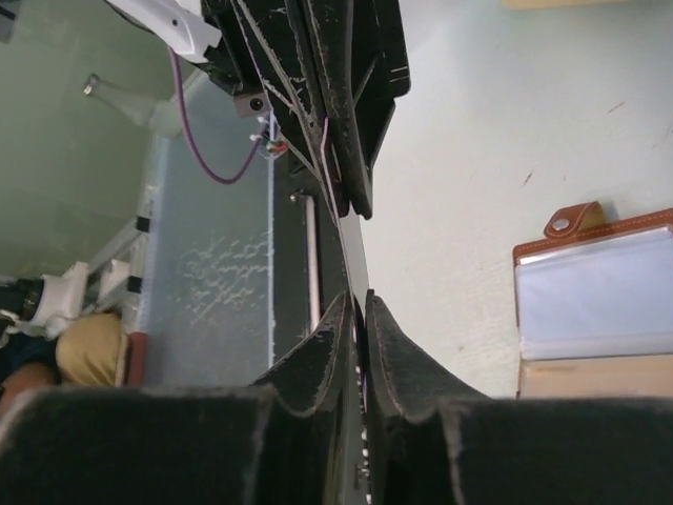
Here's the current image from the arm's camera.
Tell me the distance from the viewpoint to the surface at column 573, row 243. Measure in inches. 10.9 inches.
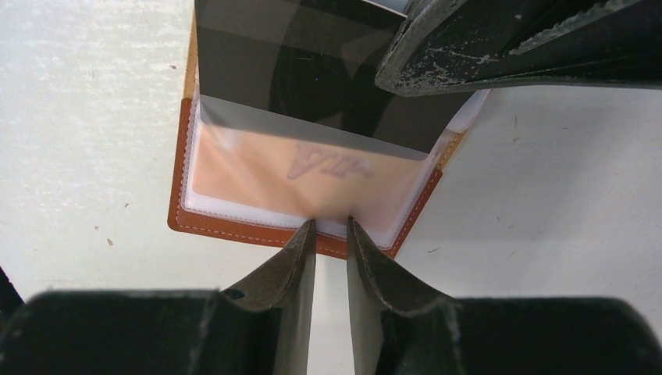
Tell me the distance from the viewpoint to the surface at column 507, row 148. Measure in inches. 5.4 inches.
